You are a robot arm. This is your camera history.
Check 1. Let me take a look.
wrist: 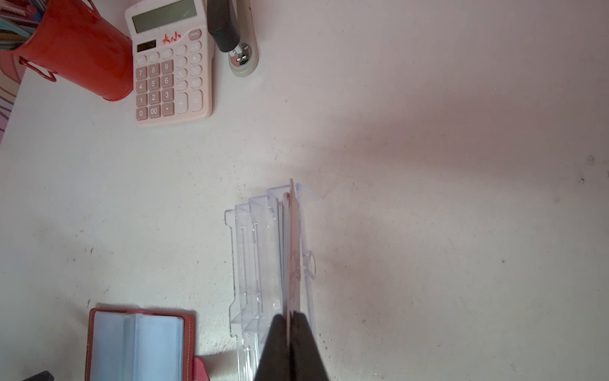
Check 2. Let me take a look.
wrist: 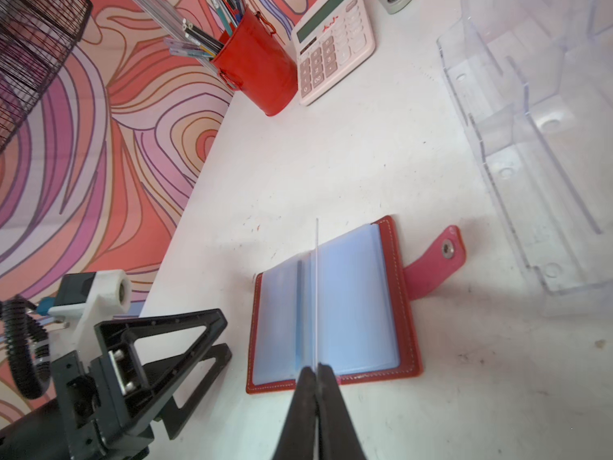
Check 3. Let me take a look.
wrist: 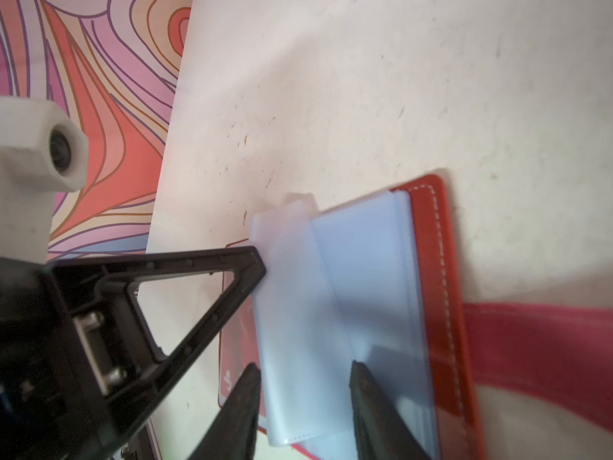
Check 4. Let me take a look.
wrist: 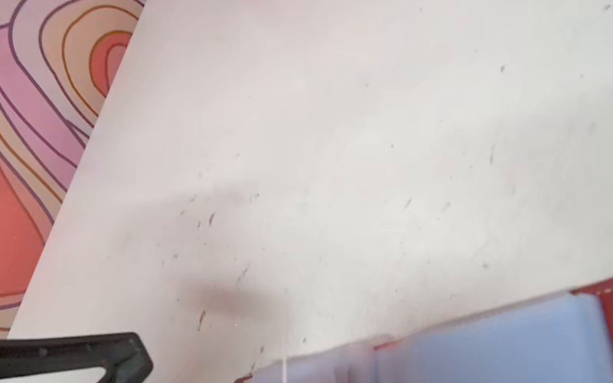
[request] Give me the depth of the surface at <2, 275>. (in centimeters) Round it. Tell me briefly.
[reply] Roughly 53 centimeters from the viewpoint.
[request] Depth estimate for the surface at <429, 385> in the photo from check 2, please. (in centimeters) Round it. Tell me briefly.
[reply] Roughly 15 centimeters from the viewpoint.
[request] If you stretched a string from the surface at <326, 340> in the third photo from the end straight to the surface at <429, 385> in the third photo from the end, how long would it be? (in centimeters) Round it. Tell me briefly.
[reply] Straight line: 7 centimeters.
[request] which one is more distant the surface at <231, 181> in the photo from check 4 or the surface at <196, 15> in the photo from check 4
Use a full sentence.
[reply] The more distant is the surface at <196, 15> in the photo from check 4.
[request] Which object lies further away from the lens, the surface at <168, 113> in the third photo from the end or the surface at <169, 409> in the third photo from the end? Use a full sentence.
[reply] It would be the surface at <168, 113> in the third photo from the end.
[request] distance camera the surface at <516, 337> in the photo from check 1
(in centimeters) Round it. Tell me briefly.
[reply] Estimated at 21 centimeters.
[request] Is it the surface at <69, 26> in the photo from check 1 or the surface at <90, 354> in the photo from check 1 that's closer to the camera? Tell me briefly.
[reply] That's the surface at <69, 26> in the photo from check 1.
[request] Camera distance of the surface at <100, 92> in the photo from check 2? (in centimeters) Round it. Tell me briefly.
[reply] Around 54 centimeters.
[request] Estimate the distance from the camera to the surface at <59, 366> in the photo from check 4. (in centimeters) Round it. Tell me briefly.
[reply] It's 16 centimeters away.
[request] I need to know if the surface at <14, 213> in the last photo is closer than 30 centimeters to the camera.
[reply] no
